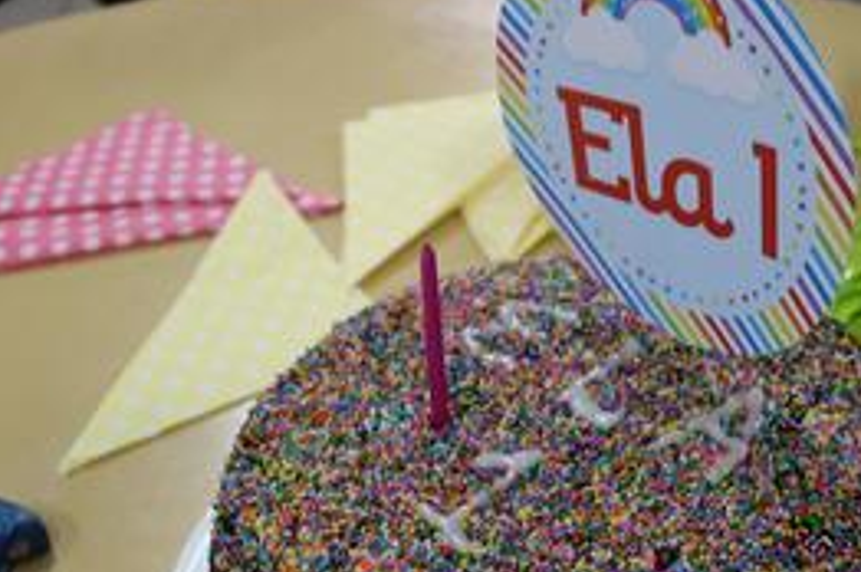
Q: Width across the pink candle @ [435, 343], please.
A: About 0.7 cm.
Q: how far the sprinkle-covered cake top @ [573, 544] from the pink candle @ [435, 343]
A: About 8.7 cm.
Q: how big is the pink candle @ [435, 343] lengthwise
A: About 6.3 cm.
